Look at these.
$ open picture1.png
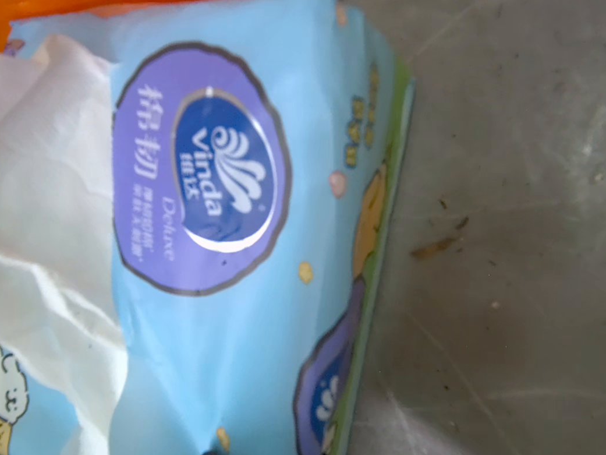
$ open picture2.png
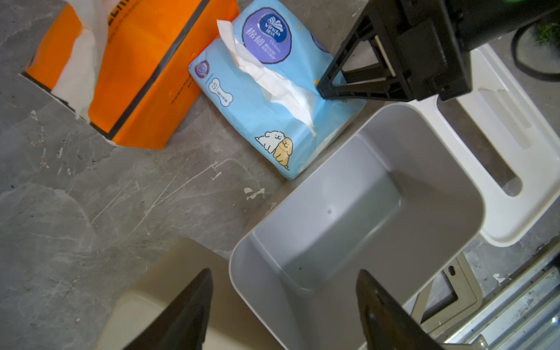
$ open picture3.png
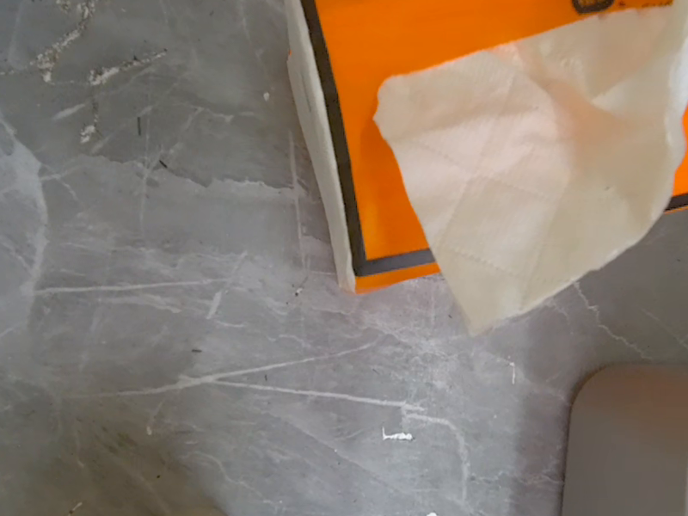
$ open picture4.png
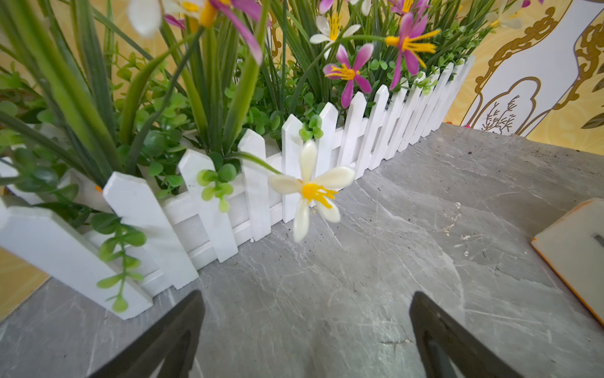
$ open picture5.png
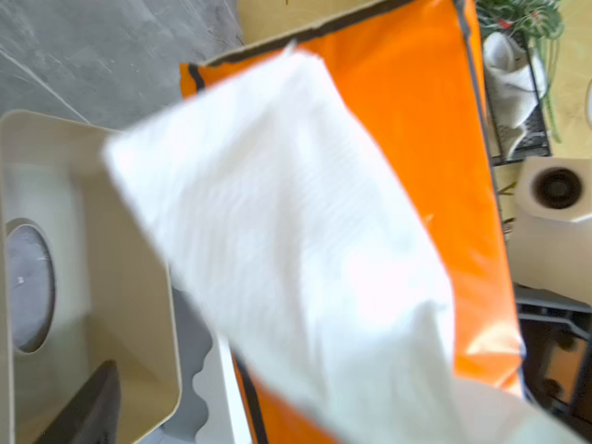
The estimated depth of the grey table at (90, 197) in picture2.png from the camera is 8.7 inches.
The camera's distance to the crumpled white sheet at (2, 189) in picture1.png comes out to 3.1 inches.
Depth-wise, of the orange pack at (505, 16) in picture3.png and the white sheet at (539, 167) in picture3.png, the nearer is the white sheet.
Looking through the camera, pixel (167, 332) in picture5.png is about 9.8 inches away.
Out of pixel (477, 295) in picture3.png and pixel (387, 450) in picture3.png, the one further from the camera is pixel (387, 450) in picture3.png.
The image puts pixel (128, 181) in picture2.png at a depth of 8.7 inches.
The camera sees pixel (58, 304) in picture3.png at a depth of 9.1 inches.
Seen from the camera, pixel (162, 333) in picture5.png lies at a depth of 9.8 inches.
